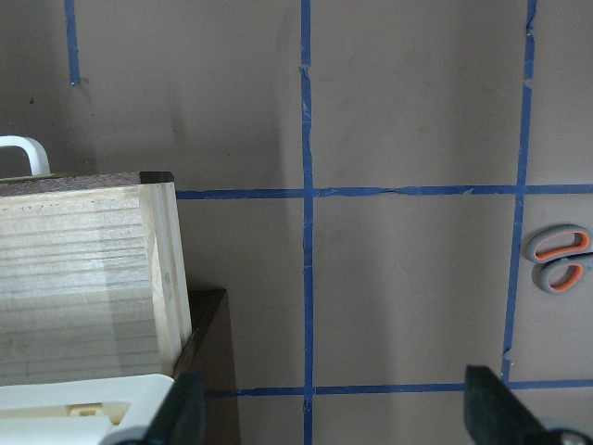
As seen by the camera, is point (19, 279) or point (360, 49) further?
point (360, 49)

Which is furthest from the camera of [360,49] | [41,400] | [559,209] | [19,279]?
[559,209]

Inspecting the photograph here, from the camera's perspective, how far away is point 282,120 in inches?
18.27

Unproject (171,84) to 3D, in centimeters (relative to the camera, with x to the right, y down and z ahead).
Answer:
(-13.4, -14.6, 45.5)

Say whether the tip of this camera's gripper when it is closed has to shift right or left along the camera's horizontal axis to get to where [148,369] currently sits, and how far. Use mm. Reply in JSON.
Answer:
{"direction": "left", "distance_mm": 142}

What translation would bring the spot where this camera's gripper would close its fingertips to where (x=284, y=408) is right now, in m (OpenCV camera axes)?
(-0.028, 0.169, 0.365)

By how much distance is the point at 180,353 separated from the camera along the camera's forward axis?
35.0 centimetres

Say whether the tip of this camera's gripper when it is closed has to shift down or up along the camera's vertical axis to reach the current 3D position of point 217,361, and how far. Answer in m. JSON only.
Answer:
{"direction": "down", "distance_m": 0.081}

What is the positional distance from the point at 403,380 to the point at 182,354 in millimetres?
290

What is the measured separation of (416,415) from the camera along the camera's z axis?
20.90 inches

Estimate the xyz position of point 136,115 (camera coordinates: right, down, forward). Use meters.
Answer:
(-0.173, -0.114, 0.460)

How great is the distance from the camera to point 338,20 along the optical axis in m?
0.447

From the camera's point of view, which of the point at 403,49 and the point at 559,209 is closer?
the point at 403,49

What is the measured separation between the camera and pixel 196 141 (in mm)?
466

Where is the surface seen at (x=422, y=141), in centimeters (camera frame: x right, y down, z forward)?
(13.5, -8.9, 47.1)

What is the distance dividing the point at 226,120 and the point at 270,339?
0.256 metres

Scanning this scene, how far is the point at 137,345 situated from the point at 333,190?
251 millimetres

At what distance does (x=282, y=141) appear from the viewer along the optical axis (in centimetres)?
46.8

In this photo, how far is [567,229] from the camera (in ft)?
1.603

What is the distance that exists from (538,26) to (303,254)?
34.9cm

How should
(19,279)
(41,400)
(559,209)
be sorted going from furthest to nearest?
(559,209)
(19,279)
(41,400)

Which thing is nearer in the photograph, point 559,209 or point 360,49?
point 360,49

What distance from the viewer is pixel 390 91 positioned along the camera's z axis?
0.461 meters

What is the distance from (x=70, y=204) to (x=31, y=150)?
56 millimetres

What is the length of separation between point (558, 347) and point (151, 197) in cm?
49.9

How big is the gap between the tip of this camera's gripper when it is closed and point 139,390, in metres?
0.182

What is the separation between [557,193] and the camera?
0.484 m
